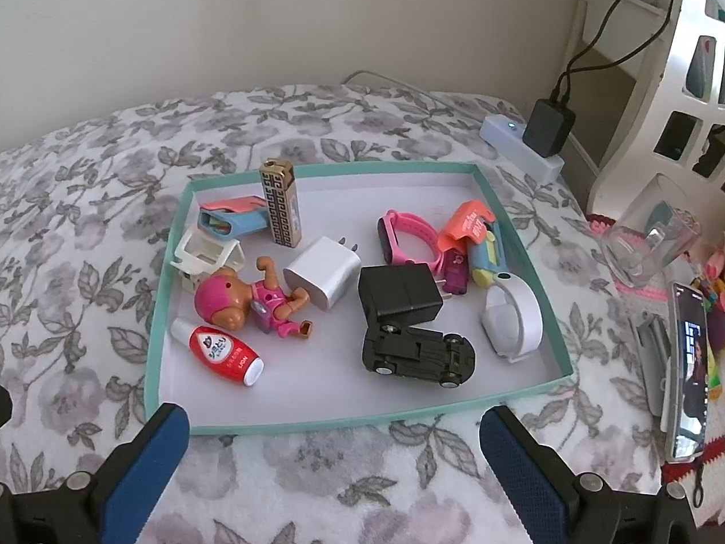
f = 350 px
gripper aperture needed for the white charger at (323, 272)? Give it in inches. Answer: 1.7 inches
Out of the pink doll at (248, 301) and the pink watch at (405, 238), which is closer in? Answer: the pink doll
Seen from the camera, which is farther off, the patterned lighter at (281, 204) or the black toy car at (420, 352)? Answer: the patterned lighter
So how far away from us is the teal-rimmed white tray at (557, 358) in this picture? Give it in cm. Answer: 22.0 centimetres
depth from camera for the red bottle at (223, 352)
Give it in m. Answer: 0.222 metres
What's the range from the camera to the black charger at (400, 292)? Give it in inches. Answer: 9.2 inches
